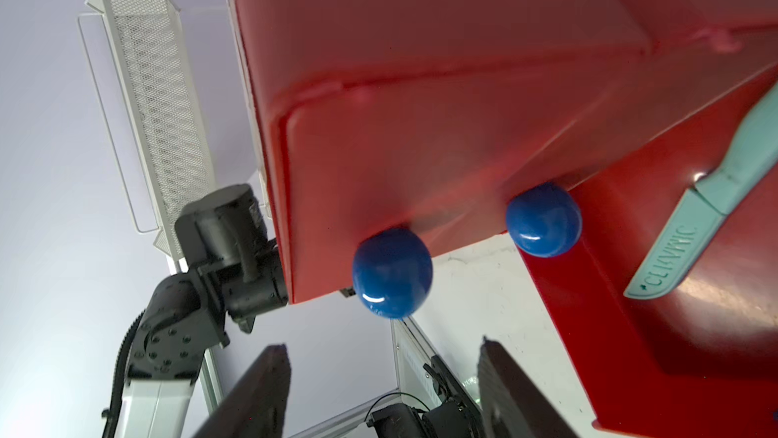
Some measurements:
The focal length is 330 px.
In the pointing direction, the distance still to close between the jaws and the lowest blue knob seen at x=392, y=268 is 2.8 cm.
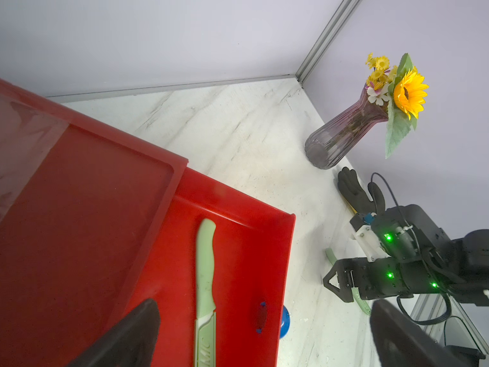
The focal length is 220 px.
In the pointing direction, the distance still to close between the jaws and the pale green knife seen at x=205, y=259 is 10.3 cm.
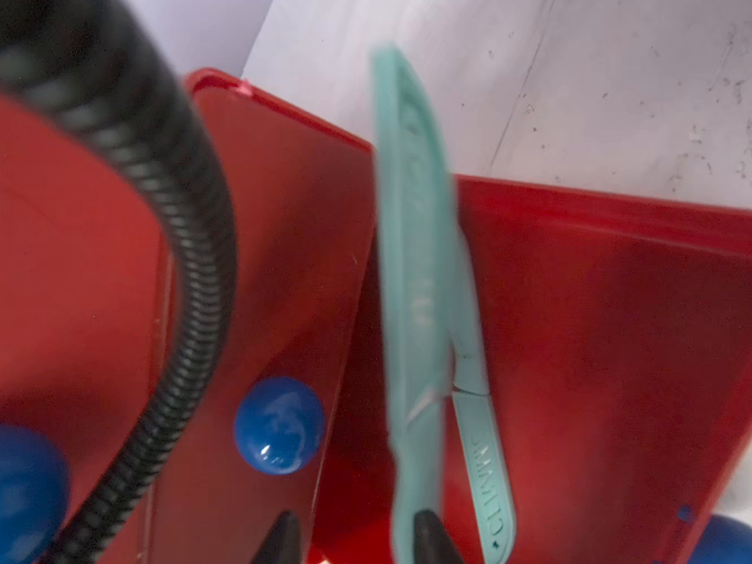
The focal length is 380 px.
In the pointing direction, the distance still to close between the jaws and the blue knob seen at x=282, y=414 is 2.3 cm.
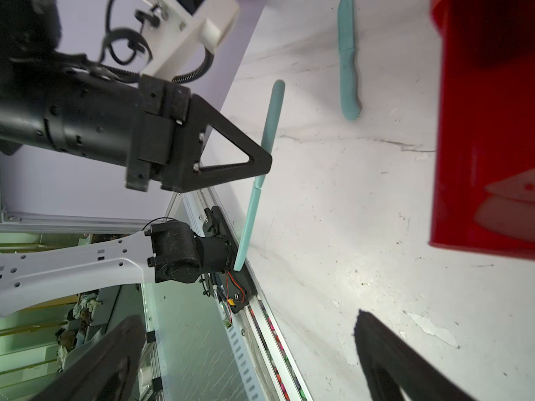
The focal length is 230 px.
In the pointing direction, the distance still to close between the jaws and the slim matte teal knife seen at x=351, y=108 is 22.6 cm.
